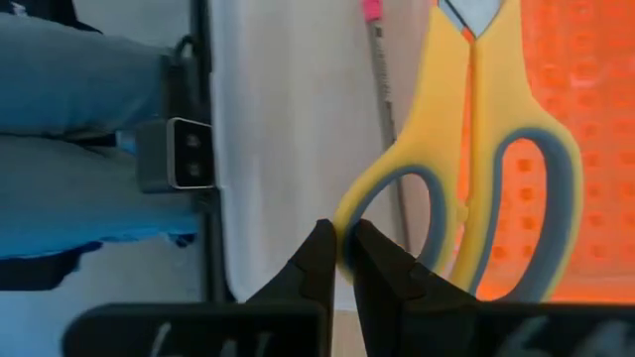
Need depth of the surface at column 117, row 134 from the camera. (Unit: inches) Roughly 23.1 inches.
Checking: how far is the surface at column 400, row 170 from the yellow-handled scissors located at column 476, row 149 (inches)? Roughly 0.9 inches.
Compute the depth of the surface at column 347, row 266 in camera coordinates. (Unit: inches) Roughly 3.8 inches.
